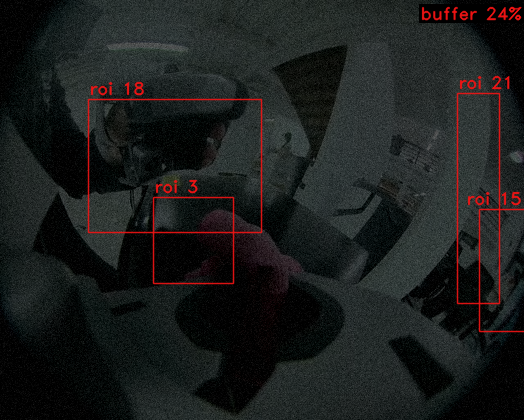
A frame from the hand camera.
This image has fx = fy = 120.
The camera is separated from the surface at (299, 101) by 1.89 meters.
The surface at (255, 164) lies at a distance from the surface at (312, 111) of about 2.32 meters.
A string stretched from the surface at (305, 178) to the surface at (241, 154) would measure 2.23 meters.
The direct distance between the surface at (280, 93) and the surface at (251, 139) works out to 1.47 meters.
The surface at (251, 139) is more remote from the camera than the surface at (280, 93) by 1.11 meters.
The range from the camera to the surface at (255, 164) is 3.82 meters.
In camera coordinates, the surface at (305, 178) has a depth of 1.95 meters.
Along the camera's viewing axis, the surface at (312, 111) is 1.83 meters out.
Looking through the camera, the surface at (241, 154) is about 3.42 meters away.
